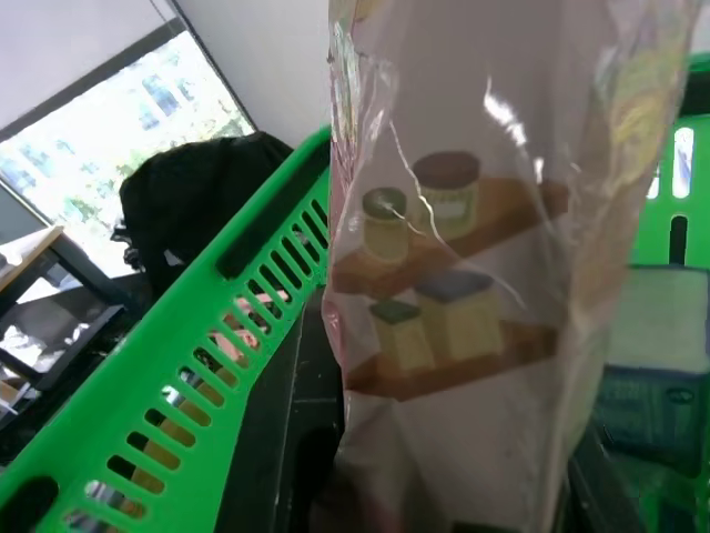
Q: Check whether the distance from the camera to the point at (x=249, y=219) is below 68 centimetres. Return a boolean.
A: True
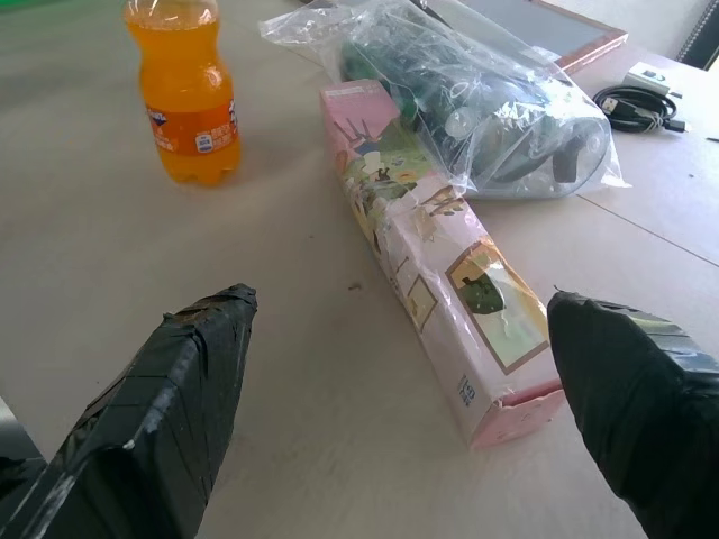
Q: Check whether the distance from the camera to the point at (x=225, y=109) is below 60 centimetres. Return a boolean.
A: True
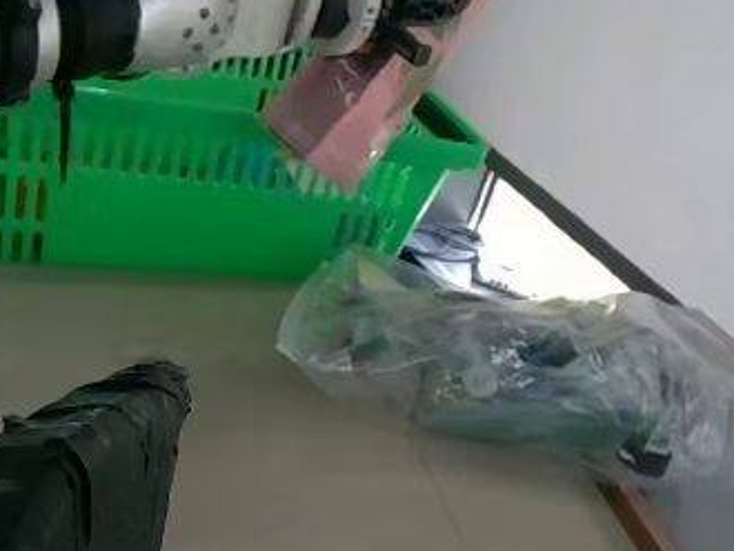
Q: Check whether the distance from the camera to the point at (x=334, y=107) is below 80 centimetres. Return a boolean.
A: True
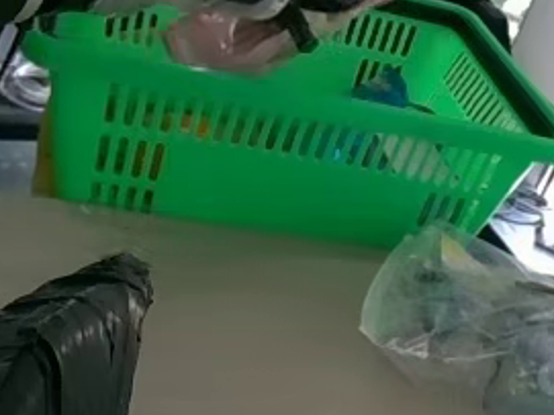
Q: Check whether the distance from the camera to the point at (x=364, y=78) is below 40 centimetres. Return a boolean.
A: False
